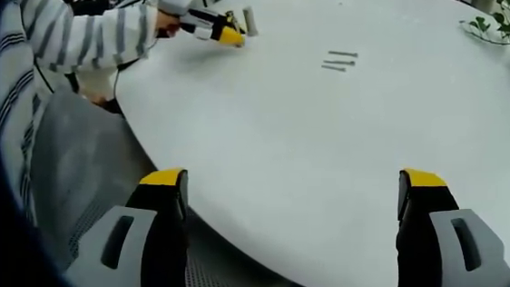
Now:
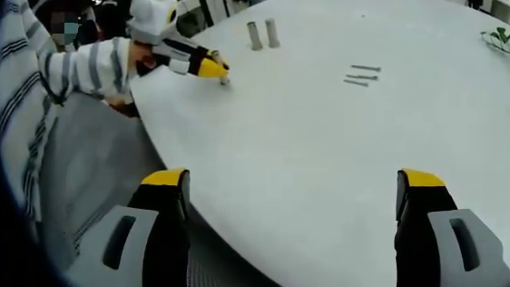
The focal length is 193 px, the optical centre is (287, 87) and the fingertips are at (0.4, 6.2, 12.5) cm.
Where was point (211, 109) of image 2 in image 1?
[196, 99]
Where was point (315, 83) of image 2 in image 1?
[294, 69]
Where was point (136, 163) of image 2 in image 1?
[122, 161]
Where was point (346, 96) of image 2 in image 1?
[325, 81]
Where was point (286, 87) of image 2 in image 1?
[266, 74]
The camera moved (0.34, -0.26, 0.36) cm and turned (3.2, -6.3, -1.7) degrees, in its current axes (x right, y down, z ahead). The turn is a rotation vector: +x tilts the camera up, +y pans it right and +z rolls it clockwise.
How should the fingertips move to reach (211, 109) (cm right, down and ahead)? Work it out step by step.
In image 1: (196, 99)
Lens distortion: small
With the camera's turn undone = (196, 99) rotated by (-3.2, 6.3, 1.7) degrees = (220, 107)
Shift in x = 220 − 211 = 9 px, too small to triangulate
Depth ≈ 29.5 cm
Right of the camera ≈ -12.2 cm
Down from the camera ≈ 3.5 cm
Offset = (right, down, depth) − fingertips = (-12.2, 3.5, 29.5) − (0.4, 6.2, 12.5) = (-12.6, -2.7, 17.0) cm
Between the fingers? no
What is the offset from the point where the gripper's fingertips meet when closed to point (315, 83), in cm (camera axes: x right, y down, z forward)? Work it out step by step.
In image 1: (294, 69)
Lens distortion: small
With the camera's turn undone = (294, 69) rotated by (-3.2, 6.3, 1.7) degrees = (316, 80)
Shift in y = 80 − 83 = -3 px, too small to triangulate
Depth ≈ 30.6 cm
Right of the camera = (x − centre x) × depth ÷ focal length = (315 − 287) × 30.6 ÷ 193 = 4.4 cm
Down from the camera = (y − centre y) × depth ÷ focal length = (83 − 87) × 30.6 ÷ 193 = -0.6 cm
Offset = (right, down, depth) − fingertips = (4.4, -0.6, 30.6) − (0.4, 6.2, 12.5) = (4.0, -6.8, 18.1) cm
Between the fingers? no
